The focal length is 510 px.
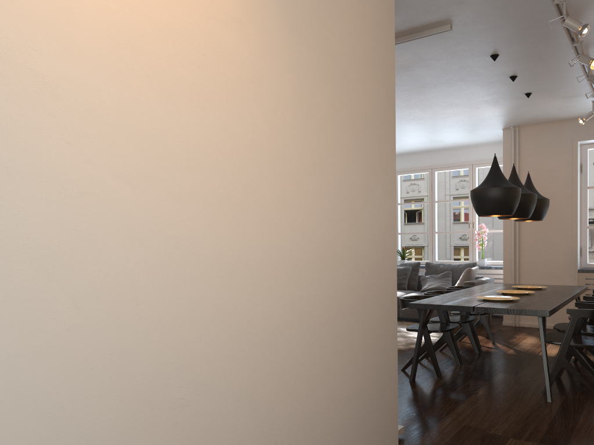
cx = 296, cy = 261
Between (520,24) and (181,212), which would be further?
(520,24)

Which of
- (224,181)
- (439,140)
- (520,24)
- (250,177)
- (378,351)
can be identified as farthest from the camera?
(439,140)

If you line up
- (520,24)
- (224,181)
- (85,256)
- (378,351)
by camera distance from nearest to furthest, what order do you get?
(85,256) < (224,181) < (378,351) < (520,24)

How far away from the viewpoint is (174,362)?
4.92 feet

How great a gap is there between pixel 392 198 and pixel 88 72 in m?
1.78

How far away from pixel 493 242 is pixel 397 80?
58.4 metres

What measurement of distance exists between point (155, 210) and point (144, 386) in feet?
1.61

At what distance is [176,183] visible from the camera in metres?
1.50

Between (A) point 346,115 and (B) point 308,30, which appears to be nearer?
(B) point 308,30

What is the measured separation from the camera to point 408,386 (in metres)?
4.23

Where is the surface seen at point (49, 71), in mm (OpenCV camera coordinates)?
(-574, -440, 1190)

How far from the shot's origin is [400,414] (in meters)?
3.55

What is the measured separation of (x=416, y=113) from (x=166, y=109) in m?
5.36

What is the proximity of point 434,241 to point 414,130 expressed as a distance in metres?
2.30

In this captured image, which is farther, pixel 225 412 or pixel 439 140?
pixel 439 140

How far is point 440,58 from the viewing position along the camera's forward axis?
4453 millimetres

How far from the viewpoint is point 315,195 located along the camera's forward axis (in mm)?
2114

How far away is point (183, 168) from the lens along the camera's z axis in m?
1.52

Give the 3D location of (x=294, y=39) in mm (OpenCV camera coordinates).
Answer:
(-8, -861, 1988)

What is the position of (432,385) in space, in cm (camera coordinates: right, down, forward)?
(113, 103, 427)

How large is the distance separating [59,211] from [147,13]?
62 cm

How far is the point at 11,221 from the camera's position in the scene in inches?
44.1

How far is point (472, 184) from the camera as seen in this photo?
27.7 feet
